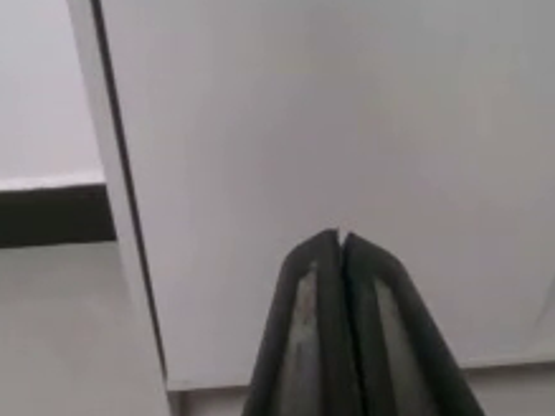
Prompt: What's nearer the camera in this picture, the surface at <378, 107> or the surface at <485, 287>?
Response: It looks like the surface at <378, 107> is nearer.

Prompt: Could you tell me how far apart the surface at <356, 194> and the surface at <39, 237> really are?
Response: I'd say 36.3 centimeters.

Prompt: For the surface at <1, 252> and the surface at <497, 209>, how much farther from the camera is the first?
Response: About 27.8 centimeters further away.

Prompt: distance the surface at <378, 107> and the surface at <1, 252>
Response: I get 42.0 centimeters.

